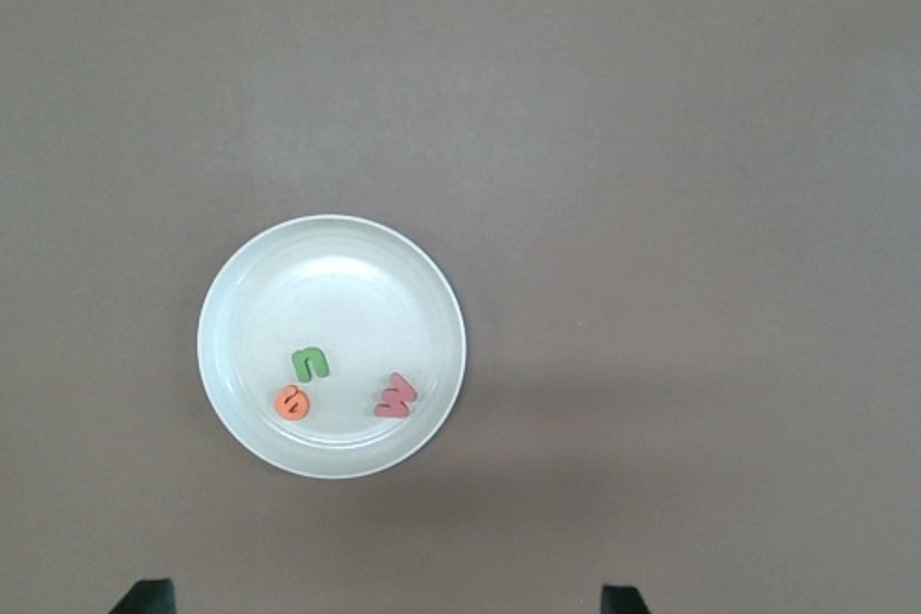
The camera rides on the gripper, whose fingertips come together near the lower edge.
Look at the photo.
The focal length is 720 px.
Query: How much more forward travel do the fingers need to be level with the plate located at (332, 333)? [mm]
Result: In the pointing direction, the distance still to close between the jaws and the plate located at (332, 333) is 397 millimetres.
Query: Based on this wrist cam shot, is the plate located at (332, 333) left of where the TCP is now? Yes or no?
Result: yes
